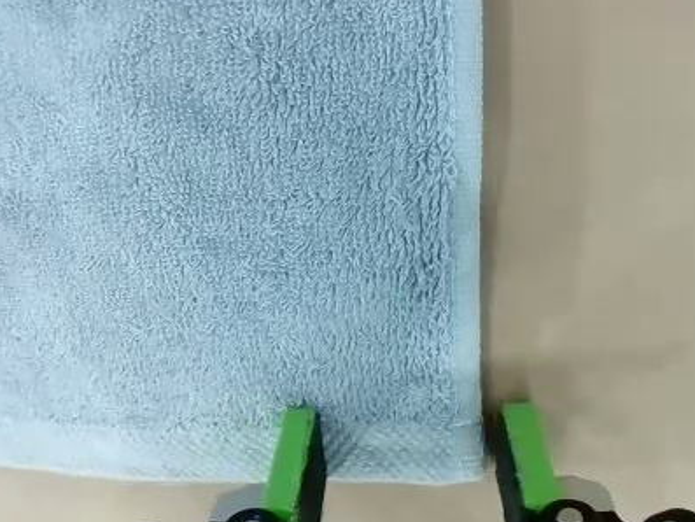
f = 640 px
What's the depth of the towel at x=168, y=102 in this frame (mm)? 133 mm.
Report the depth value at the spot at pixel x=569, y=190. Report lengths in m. 0.128 m.
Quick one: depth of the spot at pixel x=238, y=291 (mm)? 146 mm.
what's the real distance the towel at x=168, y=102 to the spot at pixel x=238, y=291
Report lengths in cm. 4.6 cm.
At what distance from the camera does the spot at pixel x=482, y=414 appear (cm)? 14.9 cm.
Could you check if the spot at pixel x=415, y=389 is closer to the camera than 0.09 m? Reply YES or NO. NO.
